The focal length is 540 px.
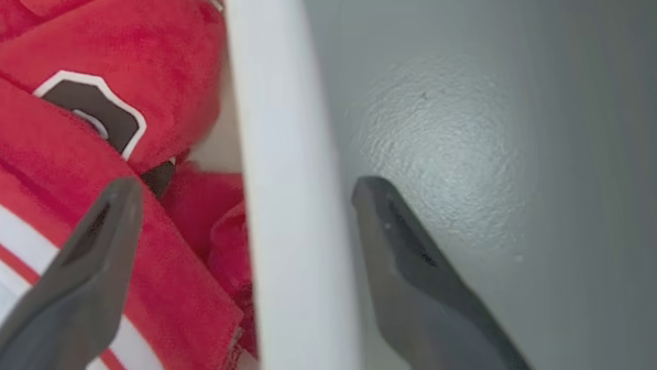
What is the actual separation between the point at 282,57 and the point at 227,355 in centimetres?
12.1

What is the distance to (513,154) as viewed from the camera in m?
0.20

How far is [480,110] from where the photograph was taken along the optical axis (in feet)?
0.65

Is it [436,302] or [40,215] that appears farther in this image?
[40,215]

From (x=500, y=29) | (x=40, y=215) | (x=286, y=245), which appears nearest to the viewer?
(x=286, y=245)

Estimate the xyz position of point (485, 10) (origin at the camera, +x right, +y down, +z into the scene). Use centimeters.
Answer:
(5.4, -6.1, 19.7)

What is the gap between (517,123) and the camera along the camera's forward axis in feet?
0.66

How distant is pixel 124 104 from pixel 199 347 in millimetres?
75

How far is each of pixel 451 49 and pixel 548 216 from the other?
66 millimetres

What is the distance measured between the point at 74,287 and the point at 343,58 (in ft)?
0.48

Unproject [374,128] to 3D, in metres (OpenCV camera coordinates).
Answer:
(0.016, -0.020, 0.200)

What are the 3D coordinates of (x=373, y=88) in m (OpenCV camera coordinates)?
(0.016, -0.035, 0.200)

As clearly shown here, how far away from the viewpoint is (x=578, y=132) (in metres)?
0.20

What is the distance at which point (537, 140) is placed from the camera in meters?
0.20

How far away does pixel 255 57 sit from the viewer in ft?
0.22

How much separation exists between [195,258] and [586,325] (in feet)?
0.45

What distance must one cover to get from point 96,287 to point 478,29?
16.4 cm

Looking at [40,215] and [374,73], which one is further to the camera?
[374,73]

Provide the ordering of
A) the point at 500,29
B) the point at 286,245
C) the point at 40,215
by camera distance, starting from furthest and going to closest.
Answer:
1. the point at 500,29
2. the point at 40,215
3. the point at 286,245

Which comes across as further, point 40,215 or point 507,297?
point 507,297

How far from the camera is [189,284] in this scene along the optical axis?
0.15 m

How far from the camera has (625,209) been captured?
20.0 centimetres

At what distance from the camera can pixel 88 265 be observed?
0.08 m
